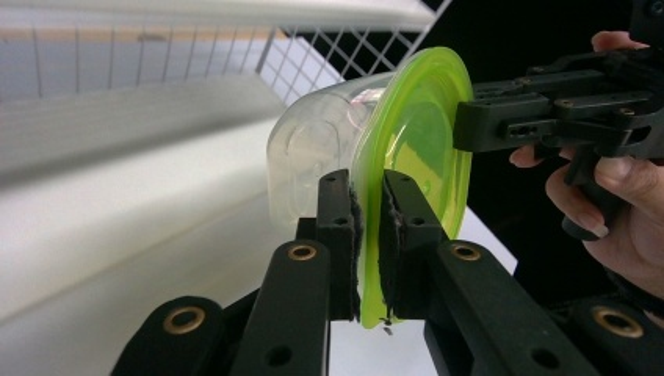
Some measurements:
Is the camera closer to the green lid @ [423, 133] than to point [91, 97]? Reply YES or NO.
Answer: YES
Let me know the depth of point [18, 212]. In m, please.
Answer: 0.216 m
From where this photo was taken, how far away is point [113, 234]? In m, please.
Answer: 0.237 m
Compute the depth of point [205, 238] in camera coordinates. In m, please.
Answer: 0.283 m
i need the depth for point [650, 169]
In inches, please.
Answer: 6.6 in
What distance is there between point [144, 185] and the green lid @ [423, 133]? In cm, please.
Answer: 22.3 cm
